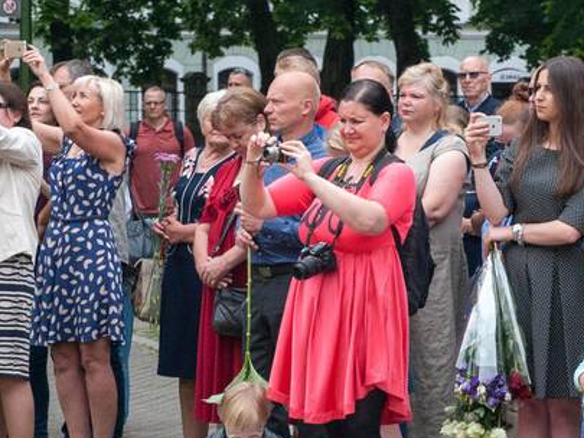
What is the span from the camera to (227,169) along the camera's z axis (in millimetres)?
11048

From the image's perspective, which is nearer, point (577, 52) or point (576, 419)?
point (576, 419)

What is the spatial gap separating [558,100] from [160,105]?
37.9 ft

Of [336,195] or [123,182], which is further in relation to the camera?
[123,182]

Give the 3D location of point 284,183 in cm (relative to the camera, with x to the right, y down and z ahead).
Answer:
(-3, -15, 957)

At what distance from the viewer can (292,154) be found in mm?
8674

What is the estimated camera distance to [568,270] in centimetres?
905

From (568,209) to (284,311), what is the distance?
1.27 meters

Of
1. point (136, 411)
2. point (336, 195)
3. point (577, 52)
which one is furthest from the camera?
point (577, 52)

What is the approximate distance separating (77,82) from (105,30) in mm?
32630

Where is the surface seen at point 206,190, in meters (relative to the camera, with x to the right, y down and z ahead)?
(-0.42, -0.14, 11.26)

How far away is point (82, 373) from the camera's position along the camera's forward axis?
11321 millimetres

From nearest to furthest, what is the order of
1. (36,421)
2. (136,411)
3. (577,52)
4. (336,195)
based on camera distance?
(336,195) < (36,421) < (136,411) < (577,52)

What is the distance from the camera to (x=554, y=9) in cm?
3210

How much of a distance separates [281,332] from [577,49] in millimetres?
23086

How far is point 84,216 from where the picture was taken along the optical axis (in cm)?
1118

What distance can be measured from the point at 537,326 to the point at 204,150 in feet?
10.5

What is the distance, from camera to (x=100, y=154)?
10984 mm

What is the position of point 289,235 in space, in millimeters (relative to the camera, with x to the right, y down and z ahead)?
(-12, 72, 9810)

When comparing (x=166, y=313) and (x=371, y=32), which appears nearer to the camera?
(x=166, y=313)

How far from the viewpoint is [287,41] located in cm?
3654

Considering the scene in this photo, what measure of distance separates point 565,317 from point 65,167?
3120 millimetres

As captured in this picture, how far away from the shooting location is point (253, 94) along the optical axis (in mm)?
10649
